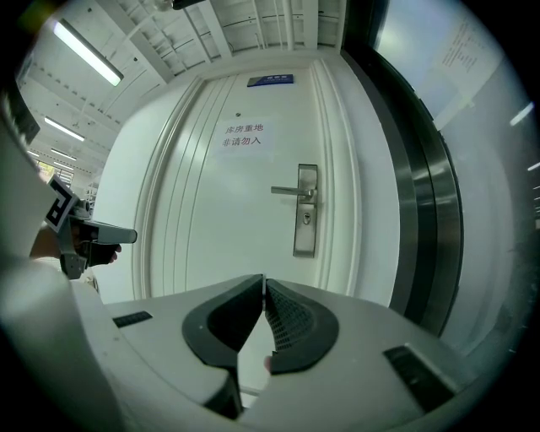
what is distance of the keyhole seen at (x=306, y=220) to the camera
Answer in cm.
42.4 centimetres.

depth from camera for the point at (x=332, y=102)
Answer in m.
0.449 metres.

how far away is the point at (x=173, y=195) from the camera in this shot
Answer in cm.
53.0 centimetres.

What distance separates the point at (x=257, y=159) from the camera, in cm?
49.6 centimetres.

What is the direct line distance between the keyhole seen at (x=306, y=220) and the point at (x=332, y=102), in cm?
57.7 centimetres.

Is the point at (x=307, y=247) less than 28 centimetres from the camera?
No.

